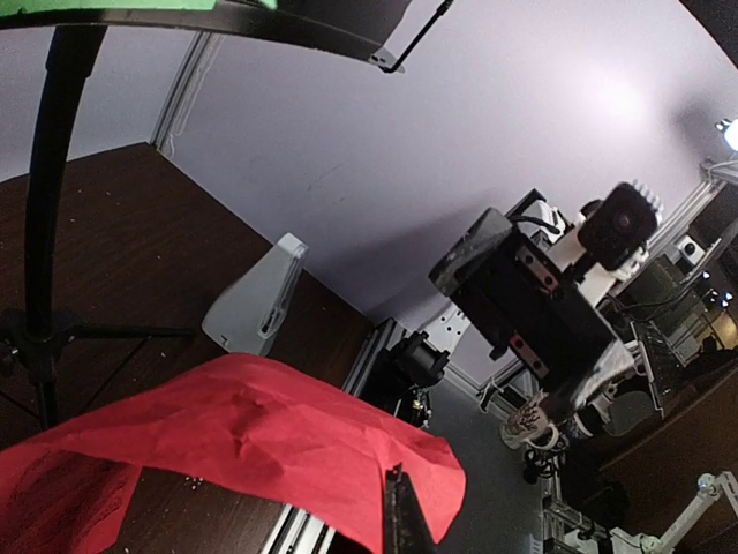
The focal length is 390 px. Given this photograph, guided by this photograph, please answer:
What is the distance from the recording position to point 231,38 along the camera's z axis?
696 millimetres

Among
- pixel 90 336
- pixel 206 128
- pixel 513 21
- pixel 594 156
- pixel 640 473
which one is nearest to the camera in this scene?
pixel 90 336

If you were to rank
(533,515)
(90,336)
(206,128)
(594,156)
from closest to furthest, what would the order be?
(90,336), (594,156), (533,515), (206,128)

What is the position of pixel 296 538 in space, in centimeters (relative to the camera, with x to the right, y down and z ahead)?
(-10.2, 30.9, 40.5)

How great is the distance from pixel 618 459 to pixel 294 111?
315.4 cm

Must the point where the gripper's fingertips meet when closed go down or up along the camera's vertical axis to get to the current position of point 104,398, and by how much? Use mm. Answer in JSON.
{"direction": "down", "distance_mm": 82}

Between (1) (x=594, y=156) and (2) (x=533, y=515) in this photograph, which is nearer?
(1) (x=594, y=156)

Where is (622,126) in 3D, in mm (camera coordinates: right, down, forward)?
(451, -301, 583)

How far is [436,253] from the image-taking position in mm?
793

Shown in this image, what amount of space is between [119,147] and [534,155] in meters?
0.880

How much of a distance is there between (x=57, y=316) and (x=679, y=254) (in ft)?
2.994

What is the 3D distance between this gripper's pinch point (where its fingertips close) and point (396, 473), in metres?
0.010

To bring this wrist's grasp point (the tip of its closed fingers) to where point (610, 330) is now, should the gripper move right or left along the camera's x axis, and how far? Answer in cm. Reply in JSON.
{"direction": "right", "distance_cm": 14.5}

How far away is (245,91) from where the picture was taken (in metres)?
0.744

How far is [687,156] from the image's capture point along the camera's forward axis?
557 millimetres

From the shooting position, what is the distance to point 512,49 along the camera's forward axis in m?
0.585

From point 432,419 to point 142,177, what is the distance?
0.772 meters

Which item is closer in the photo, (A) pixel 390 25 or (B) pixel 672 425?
(A) pixel 390 25

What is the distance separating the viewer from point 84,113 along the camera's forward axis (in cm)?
54.4

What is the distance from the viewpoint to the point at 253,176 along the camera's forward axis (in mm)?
824

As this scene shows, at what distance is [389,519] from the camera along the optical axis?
0.224ft

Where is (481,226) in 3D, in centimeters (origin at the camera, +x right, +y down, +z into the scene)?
(6.0, -3.6, 22.1)

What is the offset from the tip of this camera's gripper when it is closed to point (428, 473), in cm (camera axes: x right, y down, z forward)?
(1.4, 0.3, 1.3)

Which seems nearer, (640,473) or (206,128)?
(206,128)

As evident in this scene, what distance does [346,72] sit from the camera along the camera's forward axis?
68.1 cm

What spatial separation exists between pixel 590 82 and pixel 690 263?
0.396 meters

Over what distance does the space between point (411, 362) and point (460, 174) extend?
1.209 feet
